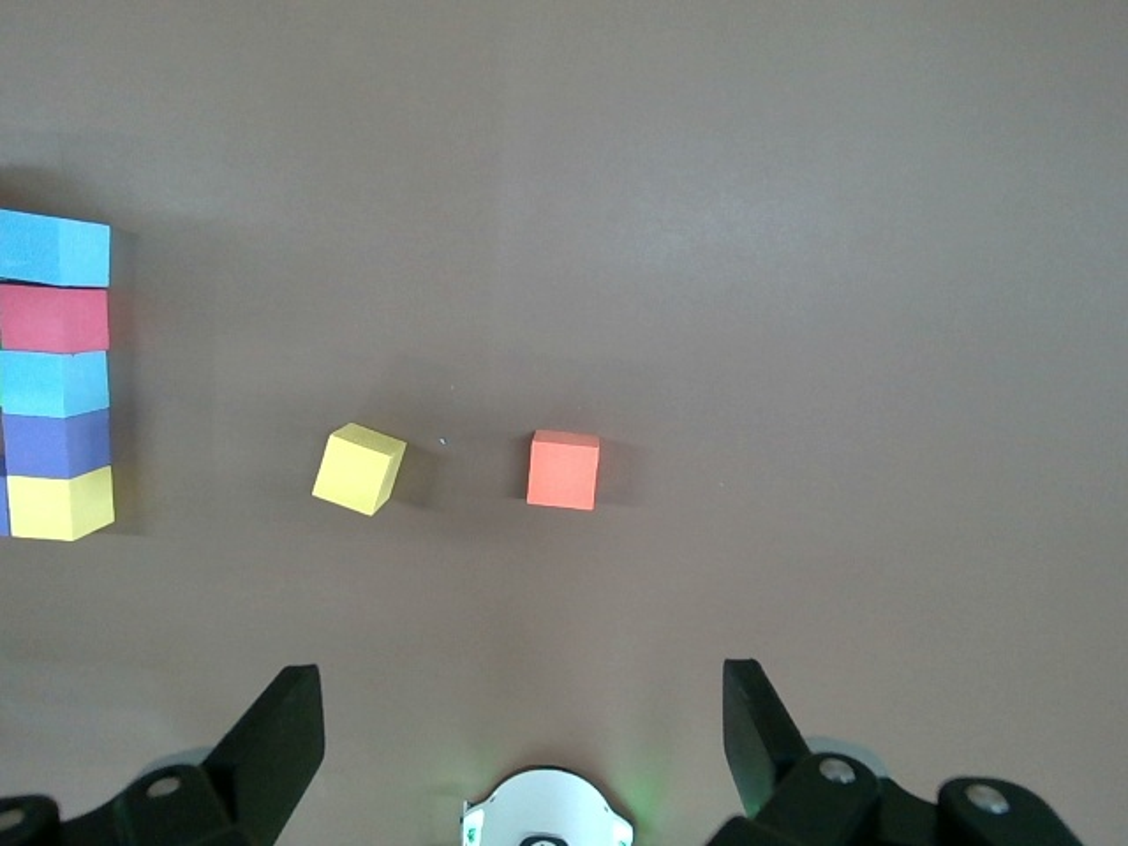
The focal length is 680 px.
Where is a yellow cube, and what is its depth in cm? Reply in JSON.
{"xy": [362, 459], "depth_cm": 62.7}
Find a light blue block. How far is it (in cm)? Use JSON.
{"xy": [48, 251], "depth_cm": 60.0}
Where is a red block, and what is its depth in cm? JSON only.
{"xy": [41, 318], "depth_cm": 61.3}
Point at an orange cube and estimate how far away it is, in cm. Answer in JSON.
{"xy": [566, 457], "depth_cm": 62.2}
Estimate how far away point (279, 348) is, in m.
0.671
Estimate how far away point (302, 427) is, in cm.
68.5
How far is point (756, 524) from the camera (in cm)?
68.9
